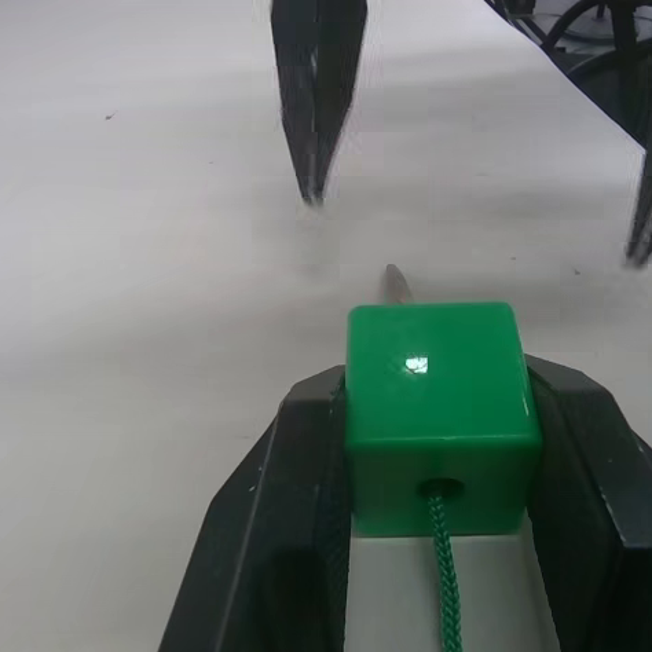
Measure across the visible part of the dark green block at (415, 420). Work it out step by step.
Actual span ~ 2.7 cm
Opposite edges: (347, 422), (536, 417)
Span in the image = sqrt((536 - 347)**2 + (422 - 417)**2) = 189 px
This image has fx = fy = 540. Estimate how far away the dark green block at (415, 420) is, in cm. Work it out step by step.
Depth = focal length * actual span / span in the image = 540 * 2.7 / 189 = 7.7 cm
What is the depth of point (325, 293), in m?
0.133
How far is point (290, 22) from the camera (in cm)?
10.4
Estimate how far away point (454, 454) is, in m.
0.076
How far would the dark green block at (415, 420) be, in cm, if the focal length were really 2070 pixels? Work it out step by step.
Depth = focal length * actual span / span in the image = 2070 * 2.7 / 189 = 29.6 cm
